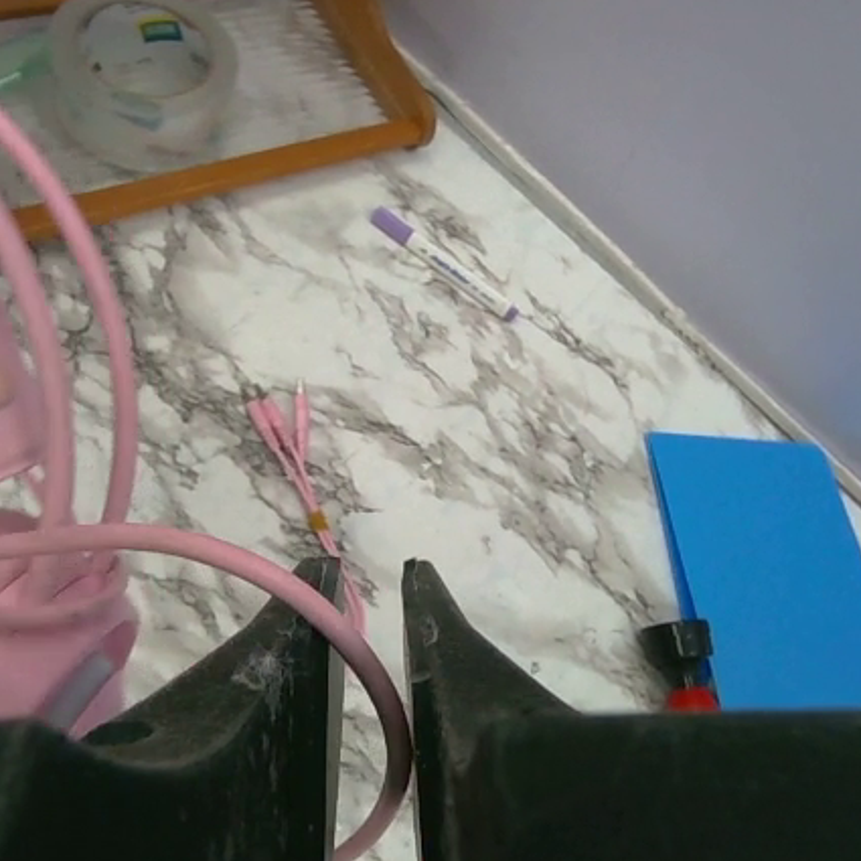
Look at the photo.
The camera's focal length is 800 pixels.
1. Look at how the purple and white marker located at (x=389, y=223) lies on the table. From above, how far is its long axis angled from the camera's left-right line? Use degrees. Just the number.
32
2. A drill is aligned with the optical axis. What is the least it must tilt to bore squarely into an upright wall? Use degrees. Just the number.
58
